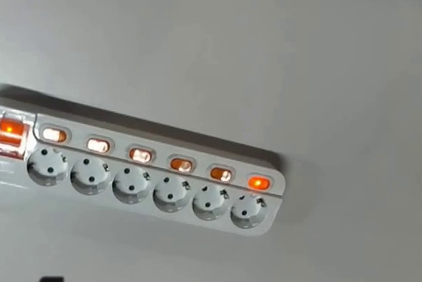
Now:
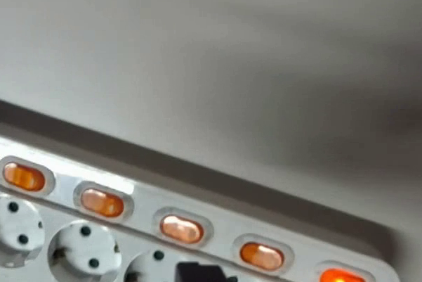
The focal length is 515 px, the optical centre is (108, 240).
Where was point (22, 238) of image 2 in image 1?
[91, 178]
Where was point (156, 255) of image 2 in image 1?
[165, 179]
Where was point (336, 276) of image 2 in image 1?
[256, 179]
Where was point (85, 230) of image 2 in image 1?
[126, 170]
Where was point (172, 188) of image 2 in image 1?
[175, 144]
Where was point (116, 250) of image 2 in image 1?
[147, 179]
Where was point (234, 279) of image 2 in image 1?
[206, 187]
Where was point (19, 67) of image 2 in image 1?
[82, 82]
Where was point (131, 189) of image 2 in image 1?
[155, 146]
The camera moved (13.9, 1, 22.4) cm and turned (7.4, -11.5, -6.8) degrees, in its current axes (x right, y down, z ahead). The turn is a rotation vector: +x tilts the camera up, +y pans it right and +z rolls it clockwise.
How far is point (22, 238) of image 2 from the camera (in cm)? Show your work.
Same point in image 1: (91, 178)
Lens distortion: small
With the camera's turn undone = (91, 178) rotated by (-7.4, 11.5, 6.8) degrees = (198, 249)
Disparity in x = 198 - 22 = 176 px
Pixels from centre = 198 - 108 = 90 px
Depth = (focal length * move right - pixels from centre * move ahead) / disparity = (515 * 13.9 - 90 * 22.4) / 176 = (7158.5 - 2016) / 176 = 5142.5 / 176 = 29.2 cm
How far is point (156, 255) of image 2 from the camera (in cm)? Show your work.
Same point in image 1: (165, 179)
Lens distortion: small
With the camera's turn undone = (165, 179) rotated by (-7.4, 11.5, 6.8) degrees = (276, 258)
Disparity in x = 276 - 156 = 120 px
Pixels from centre = 276 - 108 = 168 px
Depth = (focal length * move right - pixels from centre * move ahead) / disparity = (515 * 13.9 - 168 * 22.4) / 120 = (7158.5 - 3763.2) / 120 = 3395.3 / 120 = 28.3 cm
